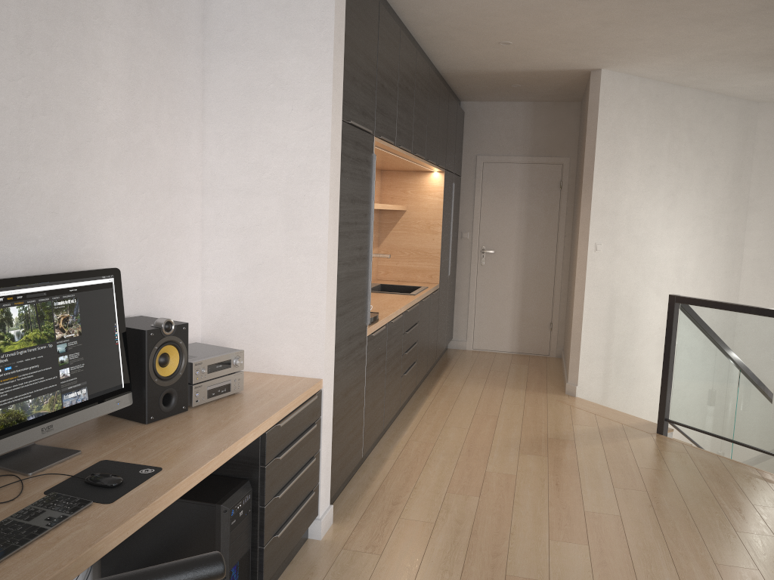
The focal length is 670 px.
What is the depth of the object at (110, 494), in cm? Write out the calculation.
Opposite edges: (44, 492), (161, 468)
Real size ~ 32.2 cm
Apparent size = sqrt((161 - 44)**2 + (492 - 468)**2) = 119 px
Distance = focal length * real size / apparent size = 670 * 32.2 / 119 = 181.3 cm
